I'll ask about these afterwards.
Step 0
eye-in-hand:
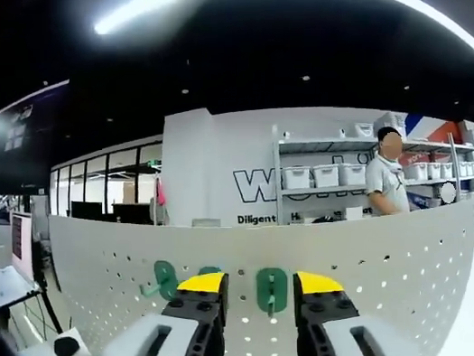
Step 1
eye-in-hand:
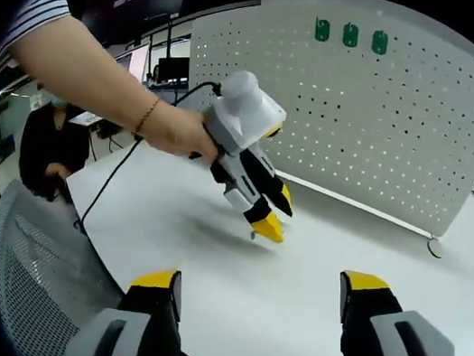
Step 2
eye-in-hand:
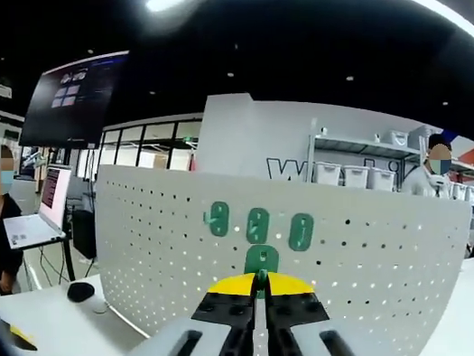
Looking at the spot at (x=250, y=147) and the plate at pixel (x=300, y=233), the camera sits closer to the plate at pixel (x=300, y=233).
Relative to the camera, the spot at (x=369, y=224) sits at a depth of 172 millimeters.
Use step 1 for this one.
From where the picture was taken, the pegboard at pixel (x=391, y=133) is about 238 millimeters away.
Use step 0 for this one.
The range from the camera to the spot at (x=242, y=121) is 2818 millimeters.
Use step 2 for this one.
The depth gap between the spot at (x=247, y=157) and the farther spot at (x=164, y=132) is 1402 millimeters.
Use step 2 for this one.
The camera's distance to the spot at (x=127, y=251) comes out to 305 millimeters.
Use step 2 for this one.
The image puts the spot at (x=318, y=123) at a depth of 2551 millimeters.
